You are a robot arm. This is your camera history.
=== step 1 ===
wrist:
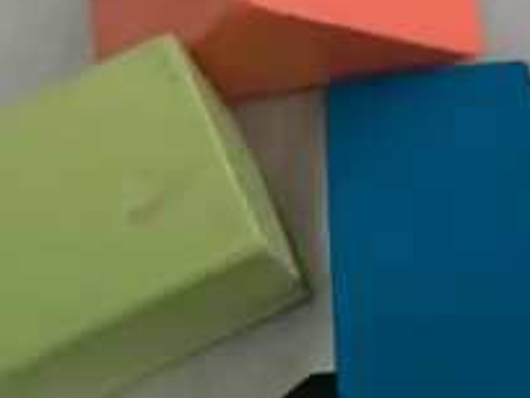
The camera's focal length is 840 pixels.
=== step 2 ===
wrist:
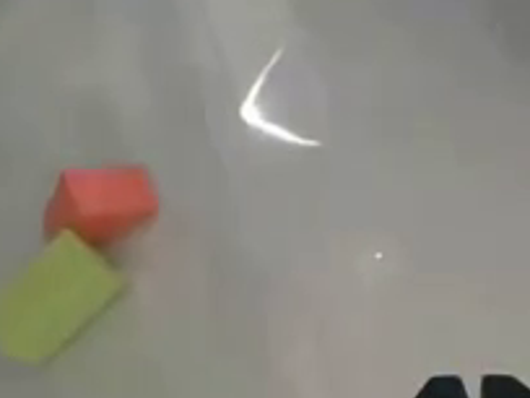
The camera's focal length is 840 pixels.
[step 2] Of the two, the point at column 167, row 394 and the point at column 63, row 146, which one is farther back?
The point at column 63, row 146.

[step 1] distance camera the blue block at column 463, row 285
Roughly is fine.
10 centimetres.

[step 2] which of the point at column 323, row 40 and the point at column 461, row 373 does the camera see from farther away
The point at column 323, row 40.

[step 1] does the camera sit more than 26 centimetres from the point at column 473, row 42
No.

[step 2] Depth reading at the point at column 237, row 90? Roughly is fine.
48 centimetres.

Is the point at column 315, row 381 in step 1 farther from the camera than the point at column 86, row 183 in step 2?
No.

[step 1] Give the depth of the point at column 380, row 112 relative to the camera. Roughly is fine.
12 centimetres.

